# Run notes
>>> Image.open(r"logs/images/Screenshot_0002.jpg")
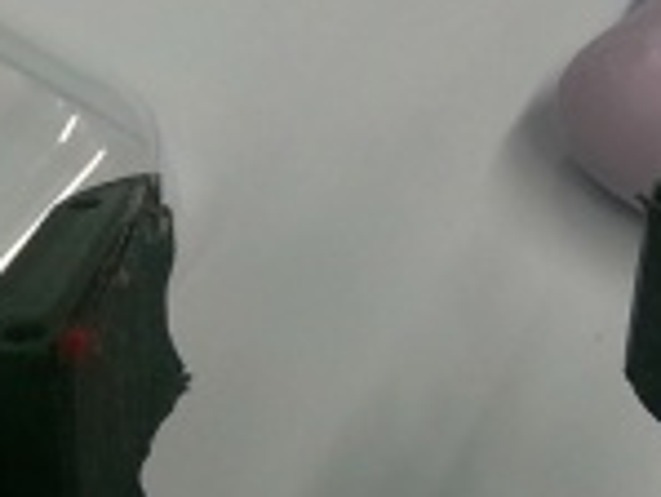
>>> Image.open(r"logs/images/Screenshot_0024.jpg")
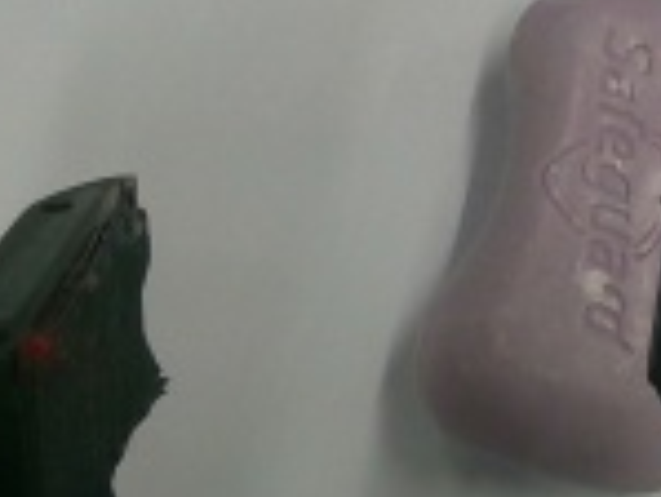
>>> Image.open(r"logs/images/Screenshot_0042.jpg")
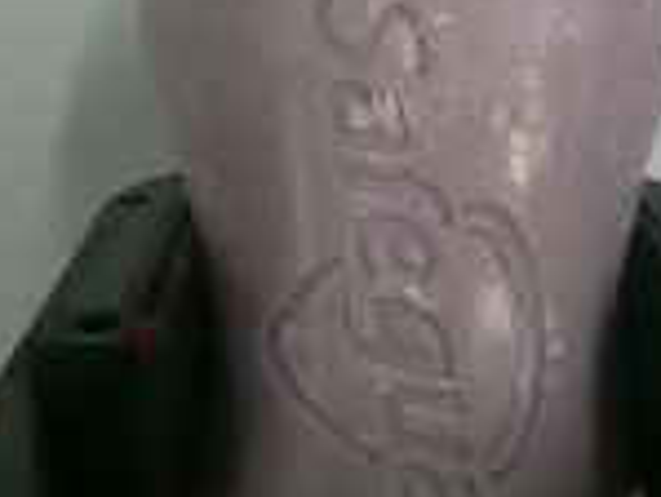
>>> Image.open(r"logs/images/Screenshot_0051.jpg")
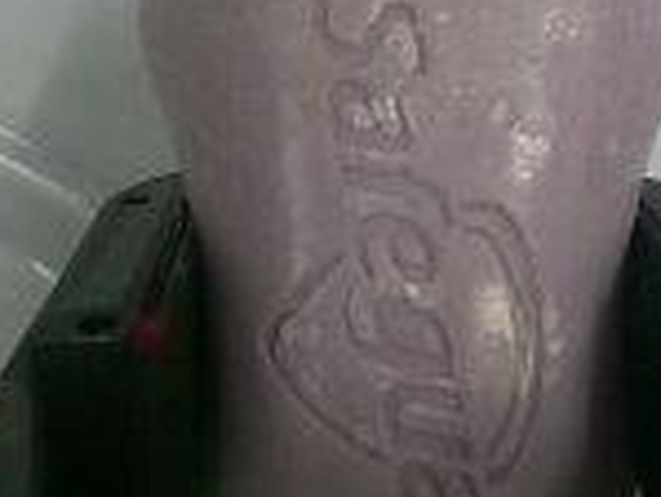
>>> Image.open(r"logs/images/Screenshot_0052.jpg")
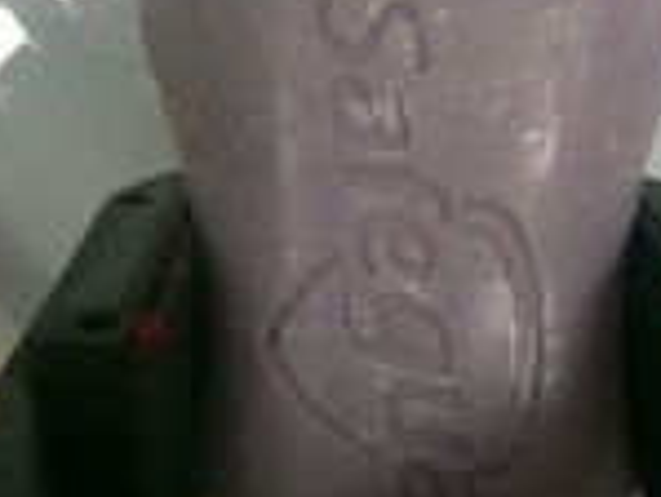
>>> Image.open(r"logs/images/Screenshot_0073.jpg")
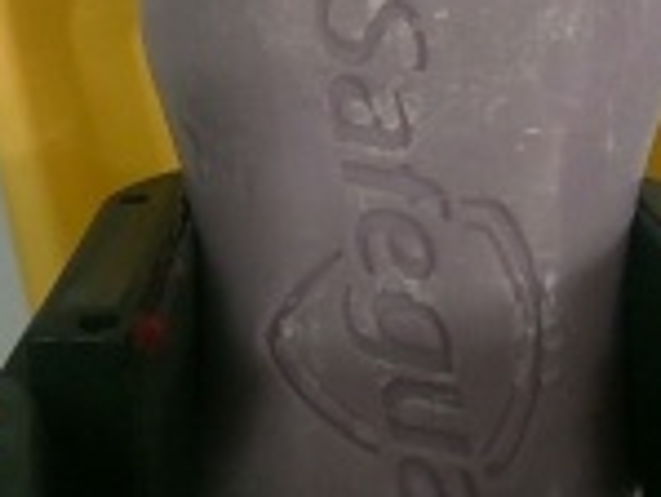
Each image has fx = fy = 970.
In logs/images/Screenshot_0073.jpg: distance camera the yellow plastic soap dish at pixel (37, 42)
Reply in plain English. 5.1 in from the camera.
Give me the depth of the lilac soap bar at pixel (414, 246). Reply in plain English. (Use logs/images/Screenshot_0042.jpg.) 2.7 in.
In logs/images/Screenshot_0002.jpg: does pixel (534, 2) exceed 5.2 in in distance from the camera Yes
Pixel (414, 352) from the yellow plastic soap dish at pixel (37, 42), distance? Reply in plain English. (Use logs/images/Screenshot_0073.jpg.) It's about 3.3 in.
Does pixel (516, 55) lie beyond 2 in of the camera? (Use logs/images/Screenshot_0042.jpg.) Yes
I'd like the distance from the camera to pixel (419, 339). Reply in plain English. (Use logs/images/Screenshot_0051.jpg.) 2.7 in from the camera.
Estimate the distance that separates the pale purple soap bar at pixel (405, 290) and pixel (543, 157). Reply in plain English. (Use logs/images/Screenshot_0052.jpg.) Somewhere around 0.5 in.
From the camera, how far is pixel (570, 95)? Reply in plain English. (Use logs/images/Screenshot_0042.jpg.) That's 2.7 in.
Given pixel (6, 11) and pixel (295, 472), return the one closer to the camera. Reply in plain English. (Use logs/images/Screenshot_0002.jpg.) Pixel (295, 472), I think.
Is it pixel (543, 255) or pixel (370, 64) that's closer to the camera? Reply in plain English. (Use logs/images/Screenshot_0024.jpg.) The nearer one is pixel (543, 255).
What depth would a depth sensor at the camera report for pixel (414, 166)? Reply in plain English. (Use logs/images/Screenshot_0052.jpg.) Looks like 2.7 in.
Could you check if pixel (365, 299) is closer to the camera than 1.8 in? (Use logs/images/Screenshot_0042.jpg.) No
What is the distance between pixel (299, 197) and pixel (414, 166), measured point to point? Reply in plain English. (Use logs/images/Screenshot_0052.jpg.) About 0.3 in, straight-line.
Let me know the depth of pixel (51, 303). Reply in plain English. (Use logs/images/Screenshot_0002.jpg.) That's 3.0 in.
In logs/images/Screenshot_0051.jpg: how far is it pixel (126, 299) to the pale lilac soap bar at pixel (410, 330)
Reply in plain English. The distance is about 0.8 in.
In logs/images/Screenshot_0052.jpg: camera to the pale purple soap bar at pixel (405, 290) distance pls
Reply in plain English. The depth is 2.7 in.
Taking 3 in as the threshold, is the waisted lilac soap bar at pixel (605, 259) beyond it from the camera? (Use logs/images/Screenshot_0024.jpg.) Yes
